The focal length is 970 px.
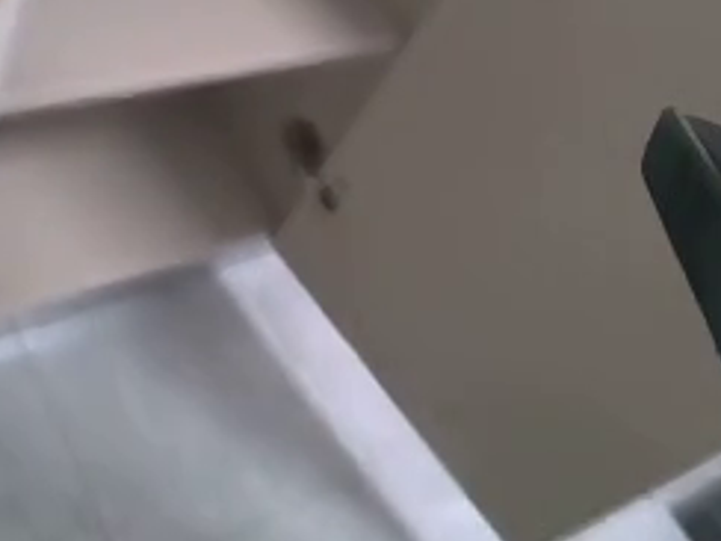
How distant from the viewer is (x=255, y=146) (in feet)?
3.24

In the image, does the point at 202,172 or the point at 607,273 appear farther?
the point at 202,172

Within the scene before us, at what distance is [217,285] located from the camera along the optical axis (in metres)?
1.09

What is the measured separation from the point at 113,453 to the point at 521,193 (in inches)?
17.91

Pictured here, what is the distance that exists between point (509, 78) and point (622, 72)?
8.9 cm

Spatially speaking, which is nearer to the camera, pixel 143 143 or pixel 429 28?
pixel 429 28

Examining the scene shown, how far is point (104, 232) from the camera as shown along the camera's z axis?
35.57 inches

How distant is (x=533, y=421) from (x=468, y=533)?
0.25 metres

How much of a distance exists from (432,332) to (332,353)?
22.7 cm

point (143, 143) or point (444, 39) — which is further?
point (143, 143)

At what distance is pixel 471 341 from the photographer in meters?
0.89

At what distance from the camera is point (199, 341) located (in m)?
1.04

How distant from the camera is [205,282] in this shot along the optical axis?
3.548ft

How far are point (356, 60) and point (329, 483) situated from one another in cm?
44.1

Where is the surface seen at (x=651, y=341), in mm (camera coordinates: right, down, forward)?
(216, 52, 778)

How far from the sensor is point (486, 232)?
832 millimetres

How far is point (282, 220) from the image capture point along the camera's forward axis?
0.98 meters

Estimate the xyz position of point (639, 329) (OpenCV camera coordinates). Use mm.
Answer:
(208, 43, 778)

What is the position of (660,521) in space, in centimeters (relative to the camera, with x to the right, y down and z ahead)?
(34.6, 29.2, 122.5)

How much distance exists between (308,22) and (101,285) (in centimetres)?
31.0

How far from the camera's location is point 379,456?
1.07 meters
